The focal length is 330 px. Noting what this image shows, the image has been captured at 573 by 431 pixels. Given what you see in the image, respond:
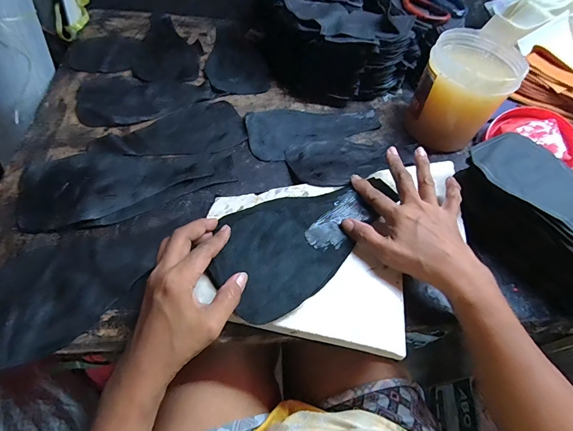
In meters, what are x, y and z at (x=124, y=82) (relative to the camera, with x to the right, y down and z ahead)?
(-0.247, -0.203, 0.500)

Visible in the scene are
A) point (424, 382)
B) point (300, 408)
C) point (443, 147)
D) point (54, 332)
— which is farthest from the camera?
point (424, 382)

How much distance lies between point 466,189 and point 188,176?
34.7 centimetres

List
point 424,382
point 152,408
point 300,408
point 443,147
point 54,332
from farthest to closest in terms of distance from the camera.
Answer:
point 424,382 → point 443,147 → point 300,408 → point 54,332 → point 152,408

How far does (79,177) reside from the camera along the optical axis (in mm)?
391

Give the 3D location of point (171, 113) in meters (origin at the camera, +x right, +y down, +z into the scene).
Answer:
(-0.167, -0.148, 0.478)

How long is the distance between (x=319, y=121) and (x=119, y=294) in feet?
1.194

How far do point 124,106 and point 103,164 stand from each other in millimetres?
113

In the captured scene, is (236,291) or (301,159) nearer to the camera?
(236,291)

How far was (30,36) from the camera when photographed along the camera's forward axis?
0.455 metres

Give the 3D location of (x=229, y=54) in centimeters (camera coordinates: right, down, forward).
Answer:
(-9.9, -28.0, 57.3)

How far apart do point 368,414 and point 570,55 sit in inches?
32.53

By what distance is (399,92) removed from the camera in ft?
1.913

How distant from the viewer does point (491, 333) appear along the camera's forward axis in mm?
294

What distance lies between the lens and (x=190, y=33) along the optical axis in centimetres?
61.1

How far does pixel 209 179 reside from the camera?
0.419m

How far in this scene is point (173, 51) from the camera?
22.13 inches

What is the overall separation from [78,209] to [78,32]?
400 millimetres

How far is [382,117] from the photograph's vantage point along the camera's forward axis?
0.541 meters

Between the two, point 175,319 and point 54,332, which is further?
point 54,332

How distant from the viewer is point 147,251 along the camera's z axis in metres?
0.353

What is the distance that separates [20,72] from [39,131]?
0.107 meters

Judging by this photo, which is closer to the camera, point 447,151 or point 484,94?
point 484,94
